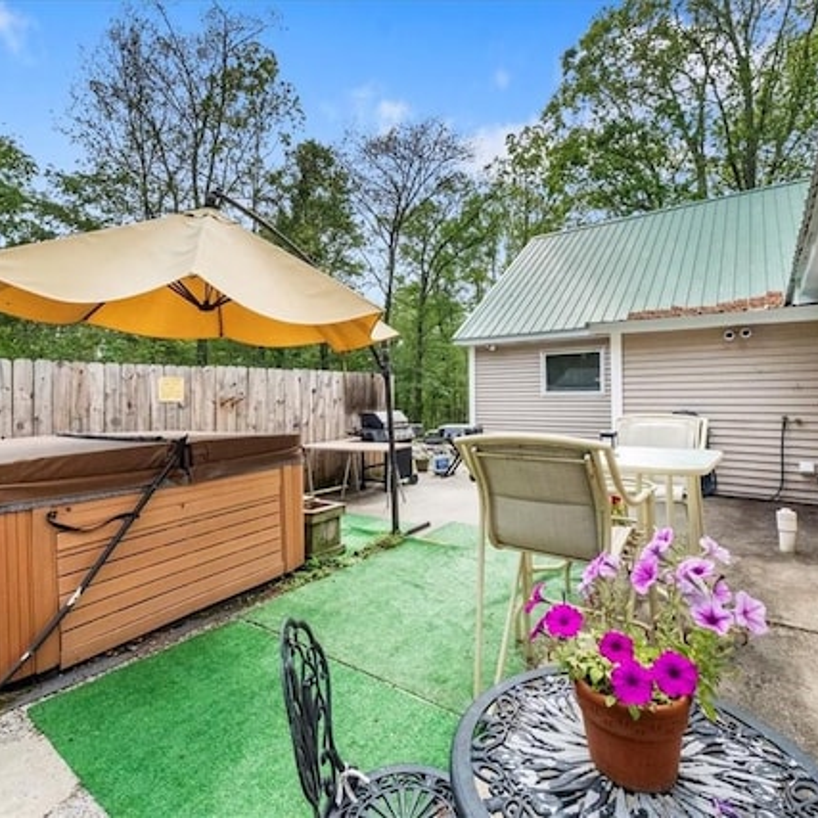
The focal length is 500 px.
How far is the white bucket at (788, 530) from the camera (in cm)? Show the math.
Edge pixels: (786, 507), (788, 553)
True size: about 37.6 cm
Apparent size = sqrt((788 - 786)^2 + (553 - 507)^2) = 46 px
Distance = focal length * true size / apparent size = 500 * 37.6 / 46 = 408.7 cm
